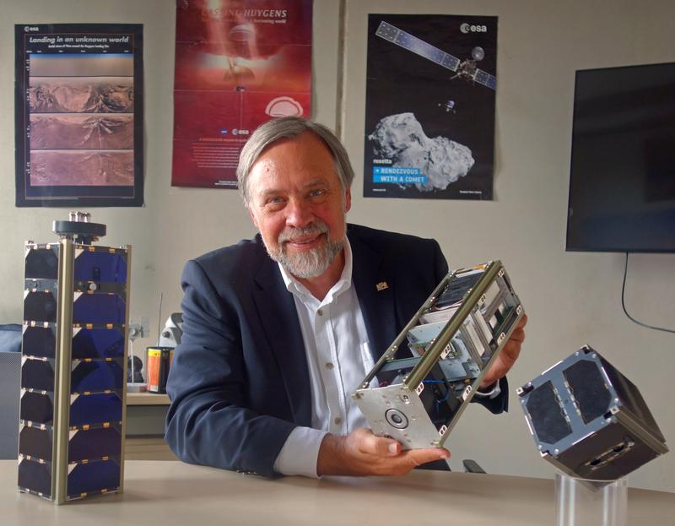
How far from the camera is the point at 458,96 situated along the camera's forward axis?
10.5 ft

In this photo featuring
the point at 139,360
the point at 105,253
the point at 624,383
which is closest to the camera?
the point at 624,383

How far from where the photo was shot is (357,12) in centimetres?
321

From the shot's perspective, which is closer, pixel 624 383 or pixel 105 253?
pixel 624 383

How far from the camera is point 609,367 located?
88cm

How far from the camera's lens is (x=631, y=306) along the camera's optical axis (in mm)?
3127

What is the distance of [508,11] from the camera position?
3195 mm

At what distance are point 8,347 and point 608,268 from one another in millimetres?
2382

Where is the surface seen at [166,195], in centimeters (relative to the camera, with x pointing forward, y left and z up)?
(321, 74, 29)

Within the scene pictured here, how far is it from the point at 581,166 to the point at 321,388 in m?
1.82

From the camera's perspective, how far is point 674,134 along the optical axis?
9.37 ft

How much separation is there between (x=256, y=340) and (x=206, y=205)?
174 cm

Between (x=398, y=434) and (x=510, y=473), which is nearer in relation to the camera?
(x=398, y=434)

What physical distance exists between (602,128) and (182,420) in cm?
222

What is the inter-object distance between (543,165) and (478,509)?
7.79ft

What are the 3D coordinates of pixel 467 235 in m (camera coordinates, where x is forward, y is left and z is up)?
(3.19, -0.56, 0.12)

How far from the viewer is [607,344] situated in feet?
10.3

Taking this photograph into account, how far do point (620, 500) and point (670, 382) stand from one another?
2.56 meters

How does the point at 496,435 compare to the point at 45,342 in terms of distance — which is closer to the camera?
the point at 45,342

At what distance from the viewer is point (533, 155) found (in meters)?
3.19

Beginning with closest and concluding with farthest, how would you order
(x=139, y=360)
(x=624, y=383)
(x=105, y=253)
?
(x=624, y=383) → (x=105, y=253) → (x=139, y=360)

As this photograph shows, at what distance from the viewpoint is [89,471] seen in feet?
3.40

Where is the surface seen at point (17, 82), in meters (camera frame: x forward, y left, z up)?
(3.23, 1.40, 0.79)
